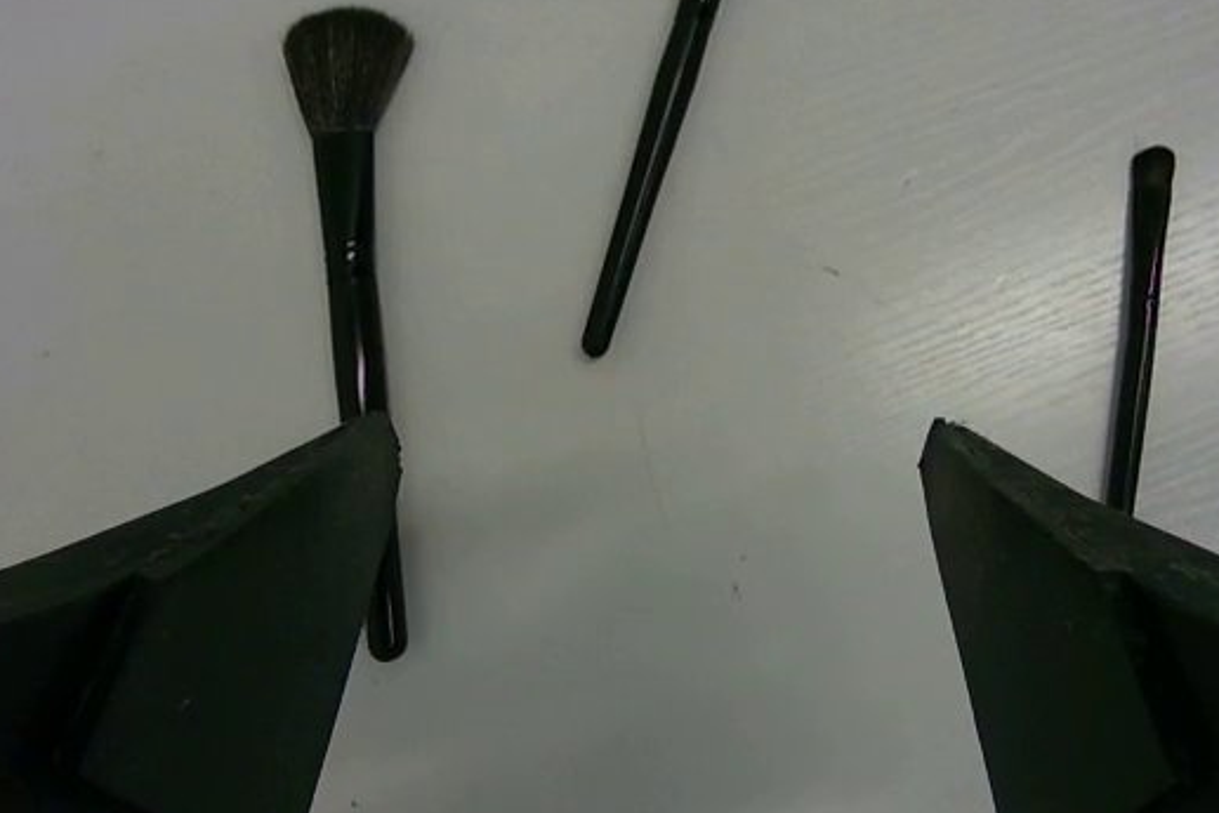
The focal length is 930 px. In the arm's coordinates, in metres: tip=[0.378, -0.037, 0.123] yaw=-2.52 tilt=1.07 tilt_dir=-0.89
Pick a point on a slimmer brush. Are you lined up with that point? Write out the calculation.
Slimmer brush: pixel (670, 111)
Spot straight below the gripper: (719, 465)
Gap right in the image ≈ -0.012 m
Gap up in the image ≈ 0.102 m
Image right, in the arm's axes = (cos(yaw), sin(yaw)) = (cos(-2.52), sin(-2.52)) = (-0.813, -0.582)
Image up, in the arm's axes = (-sin(yaw), cos(yaw)) = (0.582, -0.813)
Move = gap right × image right + gap up × image up = -0.012 × (-0.813, -0.582) + 0.102 × (0.582, -0.813) = (0.069, -0.076) m
New position = tip + move = (0.378, -0.037) + (0.069, -0.076) = (0.447, -0.113) m
Length of the move = √(0.069² + (-0.076)²) = 0.103 m
Lined up (within 0.02 m)? 0.103 ≥ 0.02, so no
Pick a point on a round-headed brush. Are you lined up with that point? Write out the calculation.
Round-headed brush: pixel (343, 208)
Spot straight below the gripper: (719, 465)
Gap right in the image ≈ -0.107 m
Gap up in the image ≈ 0.075 m
Image right, in the arm's axes = (cos(yaw), sin(yaw)) = (cos(-2.52), sin(-2.52)) = (-0.813, -0.582)
Image up, in the arm's axes = (-sin(yaw), cos(yaw)) = (0.582, -0.813)
Move = gap right × image right + gap up × image up = -0.107 × (-0.813, -0.582) + 0.075 × (0.582, -0.813) = (0.131, 0.001) m
New position = tip + move = (0.378, -0.037) + (0.131, 0.001) = (0.509, -0.036) m
Length of the move = √(0.131² + 0.001²) = 0.131 m
Lined up (within 0.02 m)? 0.131 ≥ 0.02, so no
